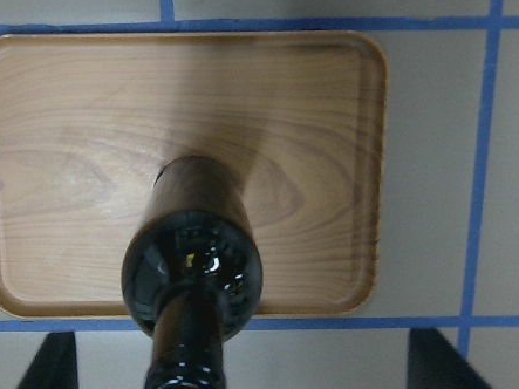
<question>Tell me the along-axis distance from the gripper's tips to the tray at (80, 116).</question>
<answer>26.0 centimetres</answer>
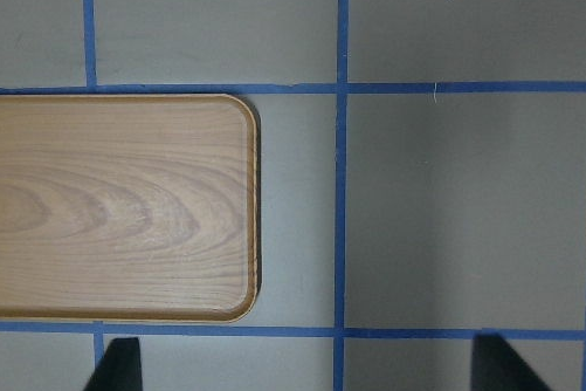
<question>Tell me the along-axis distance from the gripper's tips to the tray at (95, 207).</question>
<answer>37.4 centimetres</answer>
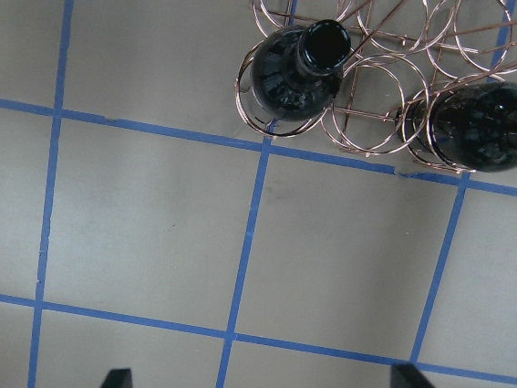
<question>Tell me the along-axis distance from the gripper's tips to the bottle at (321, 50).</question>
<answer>8.3 centimetres</answer>
